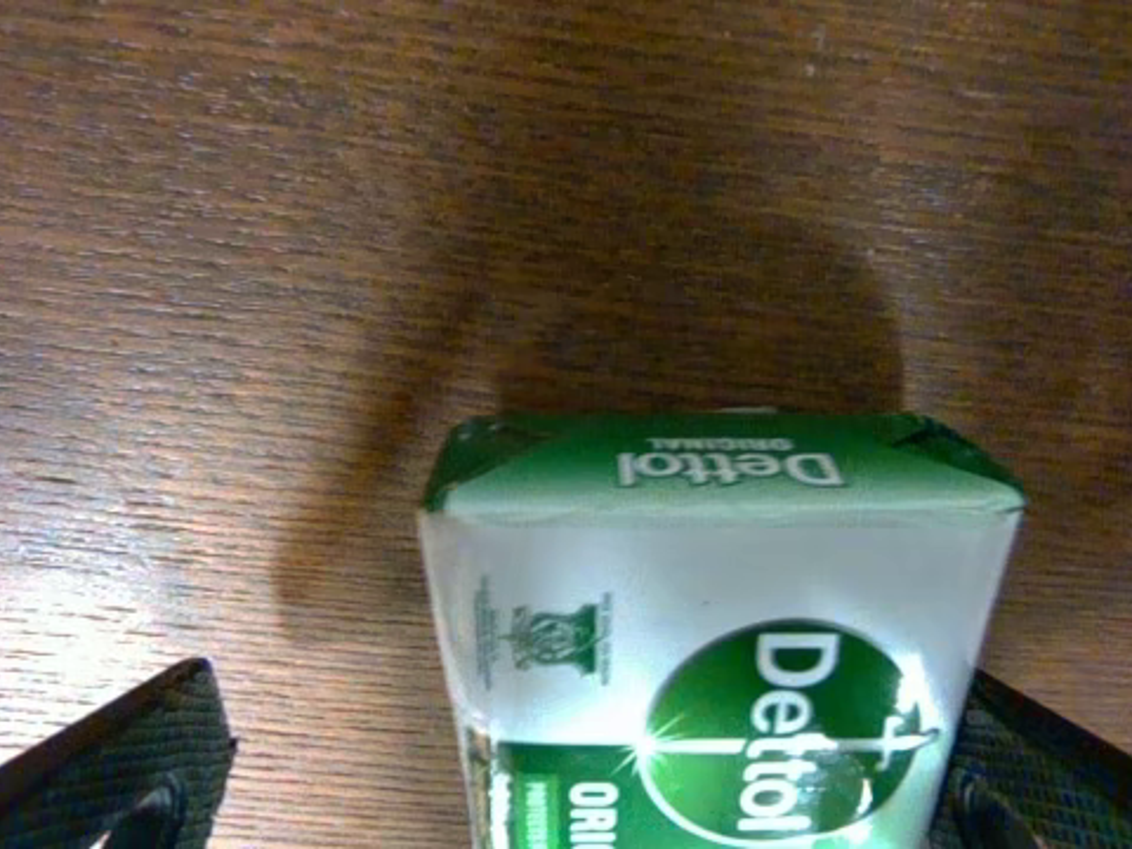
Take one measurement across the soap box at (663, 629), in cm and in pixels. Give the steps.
Physical size ≈ 5.2 cm
Edges: (437, 629), (984, 629)
Size in the image = 984 − 437 = 547 px
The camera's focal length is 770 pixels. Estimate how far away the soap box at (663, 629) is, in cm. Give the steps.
Distance = focal length × physical size / size in the image = 770 × 5.2 / 547 = 7.3 cm
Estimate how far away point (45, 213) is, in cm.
8.5
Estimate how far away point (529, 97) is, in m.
0.079
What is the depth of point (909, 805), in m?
0.078
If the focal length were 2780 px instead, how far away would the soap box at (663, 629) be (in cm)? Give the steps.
Distance = focal length × physical size / size in the image = 2780 × 5.2 / 547 = 26.4 cm
